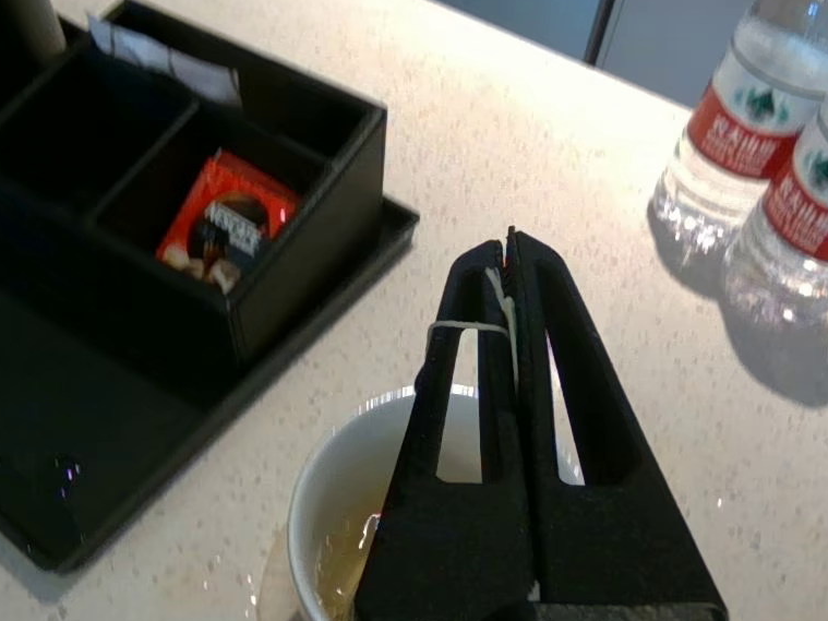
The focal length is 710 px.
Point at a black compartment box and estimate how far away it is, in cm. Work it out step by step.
Location: (80, 164)
Edge pixels: (46, 72), (343, 277)
Size in the image = √((343 - 46)² + (277 - 72)²) = 361 px
Actual size ≈ 18.1 cm
Depth = focal length × actual size / size in the image = 710 × 18.1 / 361 = 35.6 cm
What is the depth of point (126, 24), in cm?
37.1
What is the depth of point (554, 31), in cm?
158.5
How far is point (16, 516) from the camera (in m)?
0.280
